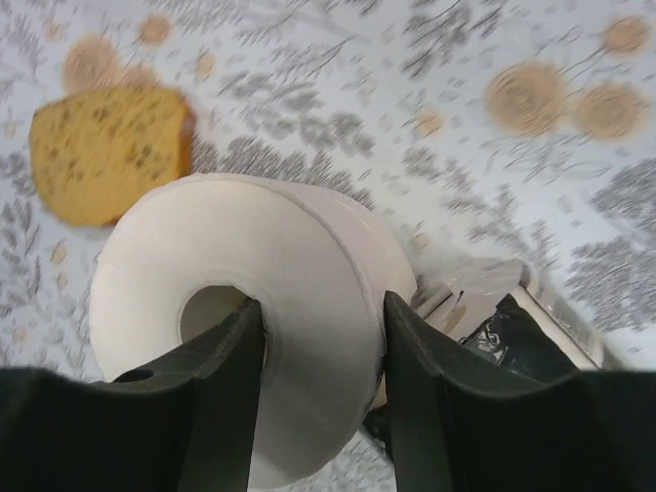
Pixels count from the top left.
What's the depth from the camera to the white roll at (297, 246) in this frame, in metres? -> ~0.13 m
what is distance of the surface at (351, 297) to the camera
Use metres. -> ~0.13 m
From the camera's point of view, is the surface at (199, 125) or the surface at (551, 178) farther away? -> the surface at (199, 125)
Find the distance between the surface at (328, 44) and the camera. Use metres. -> ~0.24 m
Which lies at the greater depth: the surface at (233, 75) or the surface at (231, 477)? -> the surface at (233, 75)
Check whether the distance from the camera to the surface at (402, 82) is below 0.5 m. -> yes
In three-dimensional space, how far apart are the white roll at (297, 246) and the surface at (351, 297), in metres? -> ~0.02 m
